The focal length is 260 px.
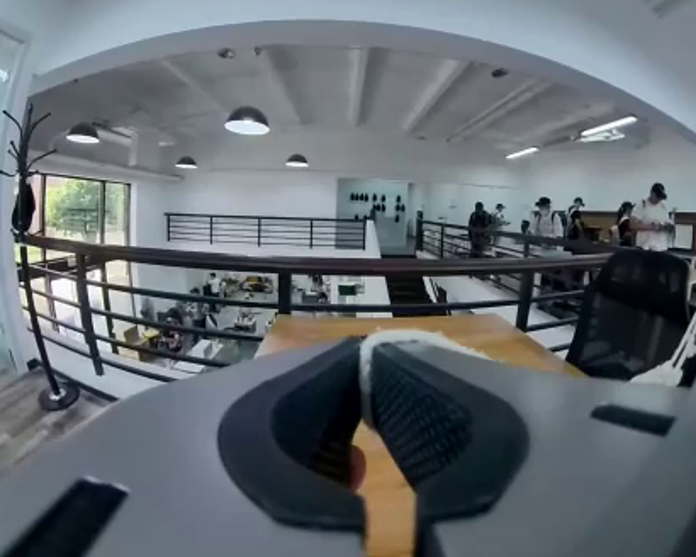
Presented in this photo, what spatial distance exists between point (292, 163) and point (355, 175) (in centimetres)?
173.4

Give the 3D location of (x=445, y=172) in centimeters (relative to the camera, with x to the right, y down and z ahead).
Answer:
(268.8, -283.6, 625.3)

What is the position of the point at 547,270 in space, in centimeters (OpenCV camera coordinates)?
(110.6, 0.7, 121.2)

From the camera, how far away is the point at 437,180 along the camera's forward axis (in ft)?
20.850

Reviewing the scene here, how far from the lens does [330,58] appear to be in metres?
3.023

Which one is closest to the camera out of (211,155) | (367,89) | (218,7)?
(218,7)

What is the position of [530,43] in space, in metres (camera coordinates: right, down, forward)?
(1.010, -1.228, 0.812)

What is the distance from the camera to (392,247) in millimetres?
7012

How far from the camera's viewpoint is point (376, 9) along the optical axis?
0.784 metres

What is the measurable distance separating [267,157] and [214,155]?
1.466m

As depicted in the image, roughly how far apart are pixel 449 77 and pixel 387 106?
1.951 m

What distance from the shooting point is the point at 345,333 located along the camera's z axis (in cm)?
99.0

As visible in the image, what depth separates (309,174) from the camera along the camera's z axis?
6335 mm

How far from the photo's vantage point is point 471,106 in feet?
13.516

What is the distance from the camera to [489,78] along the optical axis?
9.995 feet

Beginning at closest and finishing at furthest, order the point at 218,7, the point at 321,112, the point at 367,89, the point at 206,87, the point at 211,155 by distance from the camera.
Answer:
the point at 218,7 < the point at 206,87 < the point at 367,89 < the point at 321,112 < the point at 211,155

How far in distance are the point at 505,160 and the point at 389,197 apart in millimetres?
3507

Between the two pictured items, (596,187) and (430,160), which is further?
(430,160)

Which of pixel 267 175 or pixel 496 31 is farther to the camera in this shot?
pixel 267 175

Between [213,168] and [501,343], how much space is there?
23.932 ft

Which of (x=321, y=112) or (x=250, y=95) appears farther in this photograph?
(x=321, y=112)

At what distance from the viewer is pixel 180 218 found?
20.793 ft

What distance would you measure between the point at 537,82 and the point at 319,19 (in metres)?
4.183
